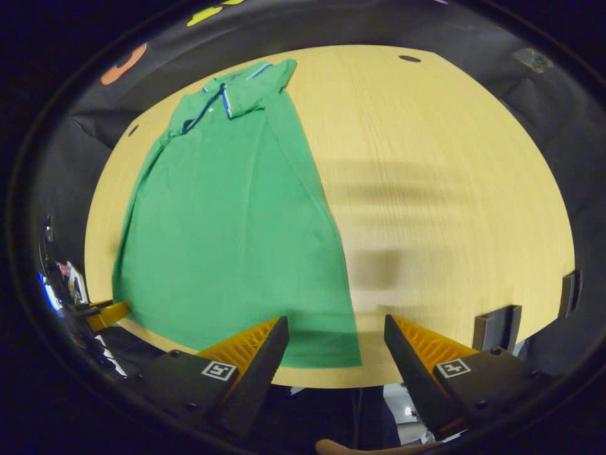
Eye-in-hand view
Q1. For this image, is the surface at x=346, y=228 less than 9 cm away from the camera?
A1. no

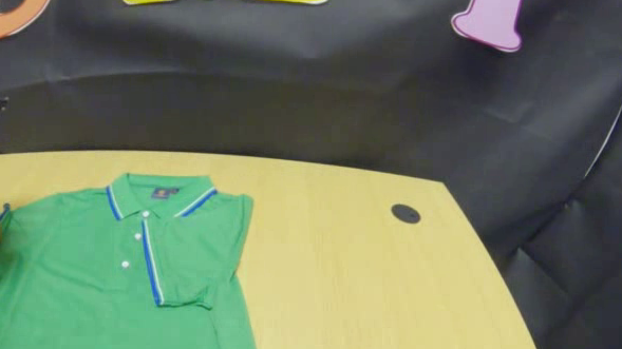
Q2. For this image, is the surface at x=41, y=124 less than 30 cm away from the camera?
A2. no

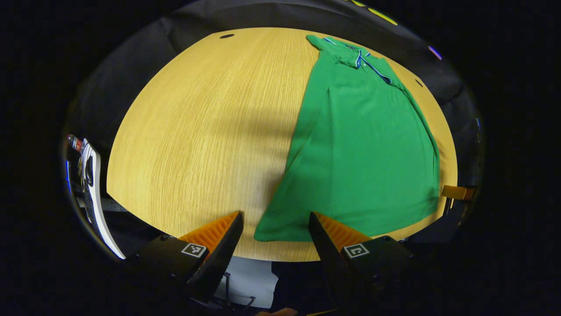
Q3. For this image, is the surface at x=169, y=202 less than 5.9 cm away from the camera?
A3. no

